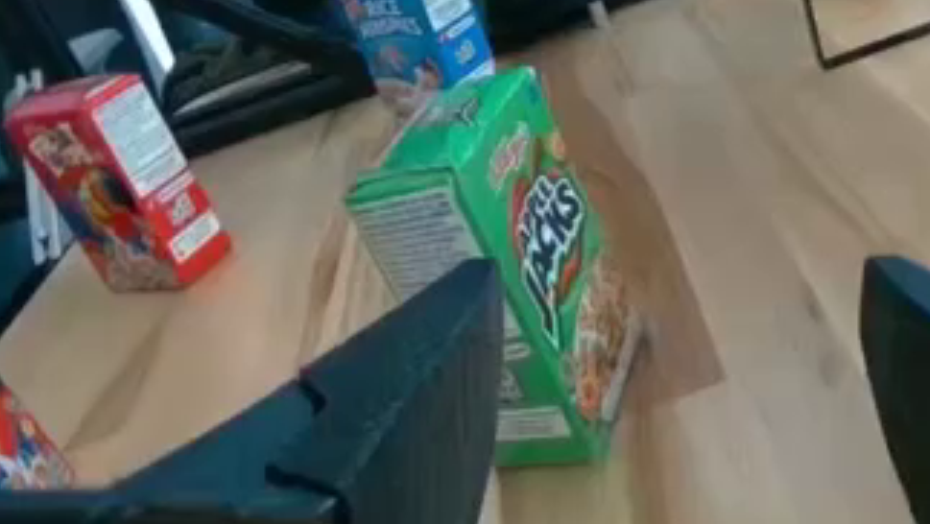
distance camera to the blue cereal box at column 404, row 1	57.5 cm
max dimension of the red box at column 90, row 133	13.1 cm
